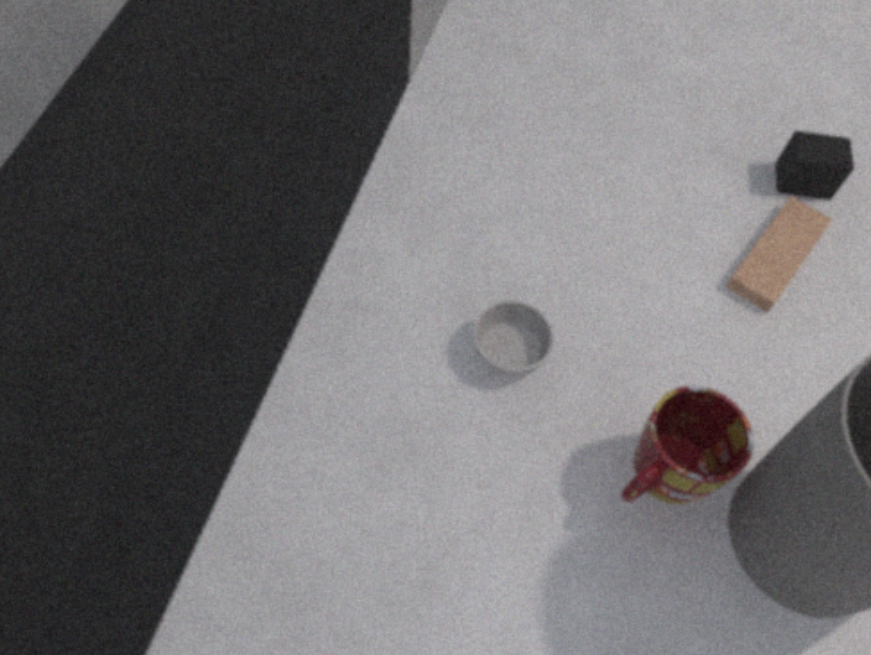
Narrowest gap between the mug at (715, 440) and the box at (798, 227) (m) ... 0.15 metres
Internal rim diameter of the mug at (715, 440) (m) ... 0.07 metres
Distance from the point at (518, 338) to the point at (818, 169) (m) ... 0.34 metres
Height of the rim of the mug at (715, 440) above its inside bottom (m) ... 0.07 metres
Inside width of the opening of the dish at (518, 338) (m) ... 0.06 metres
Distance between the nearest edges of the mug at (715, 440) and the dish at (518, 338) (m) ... 0.10 metres
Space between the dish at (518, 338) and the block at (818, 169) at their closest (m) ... 0.30 metres
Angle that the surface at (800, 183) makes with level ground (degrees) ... 90°
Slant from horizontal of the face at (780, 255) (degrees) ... 0°
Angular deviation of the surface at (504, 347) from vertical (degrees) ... 90°
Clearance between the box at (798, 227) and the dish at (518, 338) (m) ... 0.18 metres
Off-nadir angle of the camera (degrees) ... 30°
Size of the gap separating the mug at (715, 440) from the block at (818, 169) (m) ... 0.29 metres
